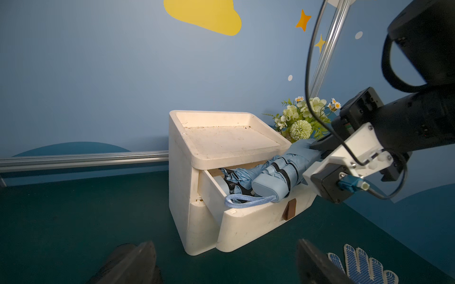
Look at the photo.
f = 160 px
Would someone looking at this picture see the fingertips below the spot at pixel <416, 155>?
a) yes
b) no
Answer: a) yes
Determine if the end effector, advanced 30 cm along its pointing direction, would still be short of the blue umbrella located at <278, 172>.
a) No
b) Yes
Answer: a) No
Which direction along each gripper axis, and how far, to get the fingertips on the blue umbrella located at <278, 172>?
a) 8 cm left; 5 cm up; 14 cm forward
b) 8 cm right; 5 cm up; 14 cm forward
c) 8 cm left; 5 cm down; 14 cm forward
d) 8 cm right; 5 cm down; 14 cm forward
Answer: d) 8 cm right; 5 cm down; 14 cm forward
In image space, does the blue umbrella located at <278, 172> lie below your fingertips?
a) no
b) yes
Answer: a) no
